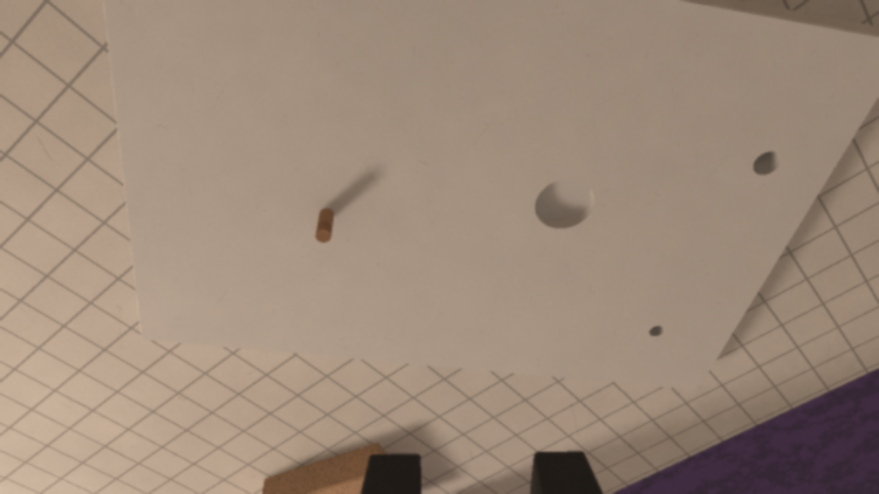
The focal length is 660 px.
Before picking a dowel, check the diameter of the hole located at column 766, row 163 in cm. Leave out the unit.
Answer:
0.8
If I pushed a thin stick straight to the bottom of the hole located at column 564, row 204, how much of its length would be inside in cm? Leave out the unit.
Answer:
0.5
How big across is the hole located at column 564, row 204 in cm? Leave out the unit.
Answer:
1.9
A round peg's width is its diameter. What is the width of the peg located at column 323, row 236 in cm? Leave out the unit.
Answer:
0.5
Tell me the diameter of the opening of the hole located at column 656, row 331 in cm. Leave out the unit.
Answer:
0.5
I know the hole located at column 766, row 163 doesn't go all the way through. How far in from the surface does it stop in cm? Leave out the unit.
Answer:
0.7
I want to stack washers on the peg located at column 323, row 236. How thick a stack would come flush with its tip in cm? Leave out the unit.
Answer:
1.2
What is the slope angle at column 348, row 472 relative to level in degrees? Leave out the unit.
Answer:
89
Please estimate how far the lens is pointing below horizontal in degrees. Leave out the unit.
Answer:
53
